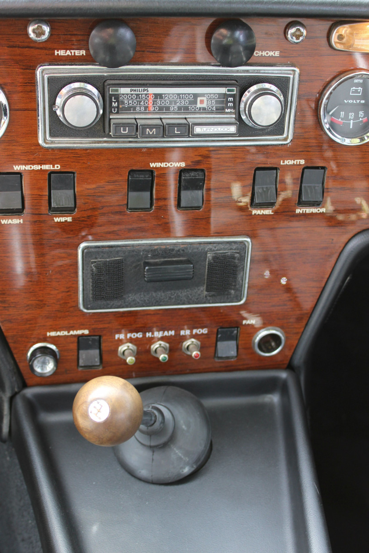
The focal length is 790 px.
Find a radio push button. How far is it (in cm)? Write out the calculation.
Pixel: (213, 127)
Edge pixels: (189, 127), (238, 127)
Size in the image = 238 - 189 = 49 px
Real size: about 3.5 cm
Distance = focal length * real size / size in the image = 790 * 3.5 / 49 = 56.4 cm
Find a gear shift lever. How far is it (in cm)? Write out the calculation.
Pixel: (145, 427)
Edge pixels: (75, 397), (209, 454)
Size in the image = sqrt((209 - 75)^2 + (454 - 397)^2) = 146 px
Real size: about 12.0 cm
Distance = focal length * real size / size in the image = 790 * 12.0 / 146 = 64.9 cm
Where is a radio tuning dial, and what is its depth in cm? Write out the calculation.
Pixel: (78, 105)
Edge pixels: (55, 103), (102, 107)
Size in the image = sqrt((102 - 55)^2 + (107 - 103)^2) = 47 px
Real size: about 3.3 cm
Distance = focal length * real size / size in the image = 790 * 3.3 / 47 = 55.5 cm
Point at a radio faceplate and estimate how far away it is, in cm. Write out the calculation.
Pixel: (164, 106)
Edge pixels: (38, 106), (295, 104)
Size in the image = sqrt((295 - 38)^2 + (106 - 104)^2) = 257 px
Real size: about 18.5 cm
Distance = focal length * real size / size in the image = 790 * 18.5 / 257 = 56.9 cm
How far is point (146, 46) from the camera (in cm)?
55.5
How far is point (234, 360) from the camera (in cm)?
70.8
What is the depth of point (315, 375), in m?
0.76
